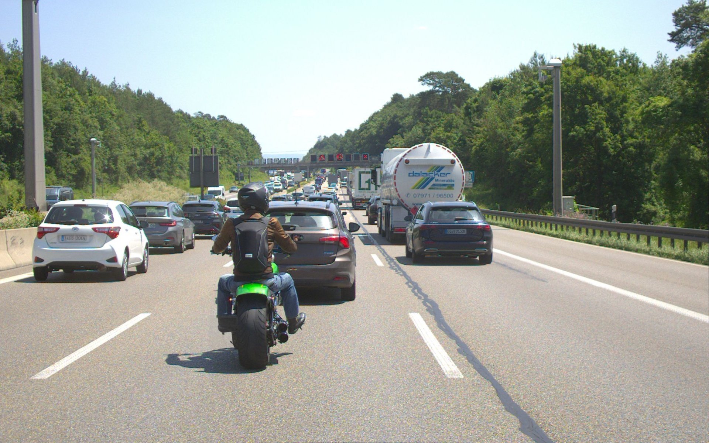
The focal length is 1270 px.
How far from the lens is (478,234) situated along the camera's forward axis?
28713 millimetres

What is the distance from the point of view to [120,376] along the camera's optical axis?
424 inches

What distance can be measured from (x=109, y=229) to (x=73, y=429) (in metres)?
14.6

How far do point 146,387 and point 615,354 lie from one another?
4873 millimetres

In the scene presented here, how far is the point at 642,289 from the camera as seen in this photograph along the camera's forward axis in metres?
21.5

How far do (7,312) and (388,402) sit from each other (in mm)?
8824

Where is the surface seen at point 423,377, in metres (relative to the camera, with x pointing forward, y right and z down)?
(10.83, 0.61, 1.36)

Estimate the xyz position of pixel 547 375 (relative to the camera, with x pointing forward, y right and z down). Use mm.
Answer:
(11048, 1710, 1378)

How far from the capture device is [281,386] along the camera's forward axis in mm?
10220

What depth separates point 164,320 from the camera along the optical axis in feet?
51.4

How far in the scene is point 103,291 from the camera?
2017 centimetres

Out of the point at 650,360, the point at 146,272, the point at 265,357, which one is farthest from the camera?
the point at 146,272

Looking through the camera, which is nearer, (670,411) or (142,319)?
(670,411)

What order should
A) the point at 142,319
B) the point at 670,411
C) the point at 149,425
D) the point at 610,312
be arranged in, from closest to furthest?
the point at 149,425, the point at 670,411, the point at 142,319, the point at 610,312

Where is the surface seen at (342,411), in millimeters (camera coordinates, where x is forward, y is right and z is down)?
(9098, -69, 1388)

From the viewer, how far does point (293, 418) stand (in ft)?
29.0

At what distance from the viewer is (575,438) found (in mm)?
8159

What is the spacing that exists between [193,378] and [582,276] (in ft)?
50.5

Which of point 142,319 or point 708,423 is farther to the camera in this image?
point 142,319

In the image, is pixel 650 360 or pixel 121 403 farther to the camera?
pixel 650 360

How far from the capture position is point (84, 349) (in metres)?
12.7

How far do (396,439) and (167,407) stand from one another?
6.63 feet

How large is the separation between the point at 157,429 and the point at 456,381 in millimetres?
3130
